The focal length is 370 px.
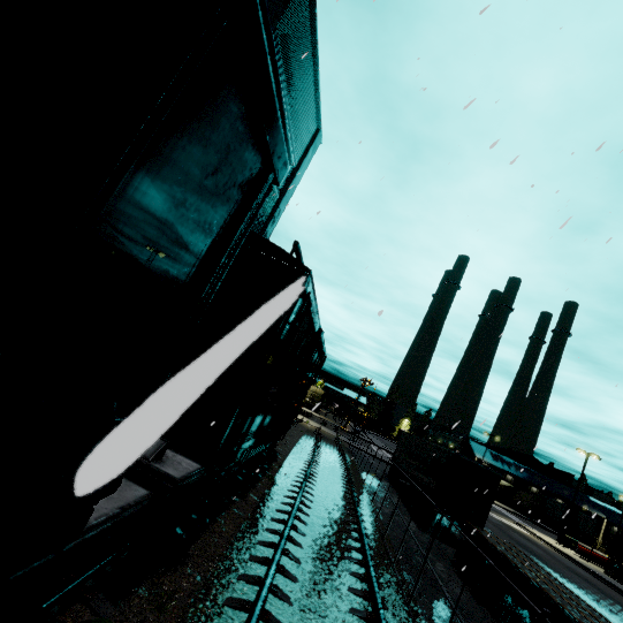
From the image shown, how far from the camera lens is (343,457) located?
2459 cm

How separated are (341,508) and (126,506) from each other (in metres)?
10.8

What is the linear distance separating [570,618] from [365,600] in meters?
5.03

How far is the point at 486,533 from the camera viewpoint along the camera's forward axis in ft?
44.9

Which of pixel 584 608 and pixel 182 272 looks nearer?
pixel 182 272

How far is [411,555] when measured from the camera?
11.8 metres

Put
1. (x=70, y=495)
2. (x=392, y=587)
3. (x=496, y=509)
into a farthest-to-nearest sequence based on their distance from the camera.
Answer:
(x=496, y=509) > (x=392, y=587) > (x=70, y=495)

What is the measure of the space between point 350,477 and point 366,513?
432 centimetres

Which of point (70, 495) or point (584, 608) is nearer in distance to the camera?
point (70, 495)

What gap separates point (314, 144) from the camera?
18.9m

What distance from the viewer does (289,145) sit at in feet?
10.4

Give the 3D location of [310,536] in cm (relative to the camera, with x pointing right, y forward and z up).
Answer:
(-1, 890, -557)

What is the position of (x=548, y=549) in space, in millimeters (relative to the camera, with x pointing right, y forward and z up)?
(20765, 30374, -20872)

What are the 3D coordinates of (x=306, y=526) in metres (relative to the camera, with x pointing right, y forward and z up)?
(-0.10, 9.40, -5.63)

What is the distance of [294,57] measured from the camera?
44.9ft

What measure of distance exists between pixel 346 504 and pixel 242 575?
26.7 feet

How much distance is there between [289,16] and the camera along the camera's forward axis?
1232 centimetres

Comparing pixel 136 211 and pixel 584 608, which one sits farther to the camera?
pixel 584 608

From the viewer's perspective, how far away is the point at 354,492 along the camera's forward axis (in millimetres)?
14898

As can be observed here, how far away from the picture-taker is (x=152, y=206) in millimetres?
2023

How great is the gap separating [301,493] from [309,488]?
2.07 meters

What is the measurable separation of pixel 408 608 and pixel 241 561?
392cm

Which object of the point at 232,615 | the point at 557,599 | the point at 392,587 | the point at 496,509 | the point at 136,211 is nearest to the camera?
the point at 136,211
